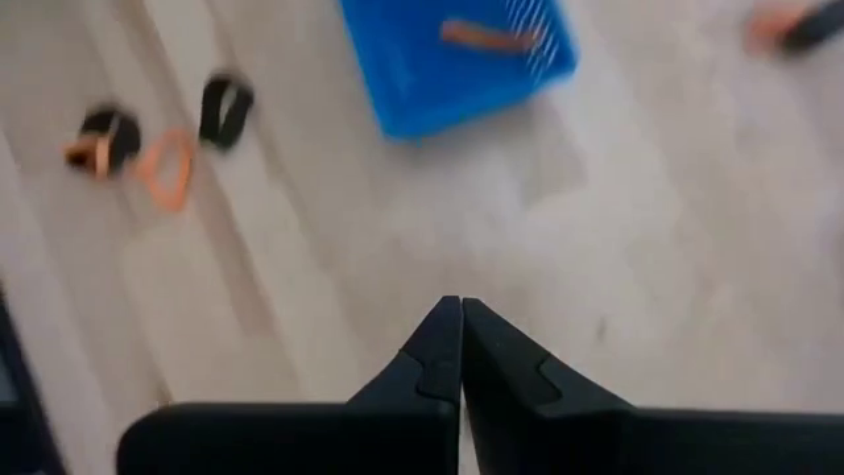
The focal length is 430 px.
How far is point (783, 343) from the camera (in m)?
0.268
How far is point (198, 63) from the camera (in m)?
0.310
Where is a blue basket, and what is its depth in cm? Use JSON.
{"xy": [441, 83], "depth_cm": 29.2}
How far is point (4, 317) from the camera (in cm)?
31.4
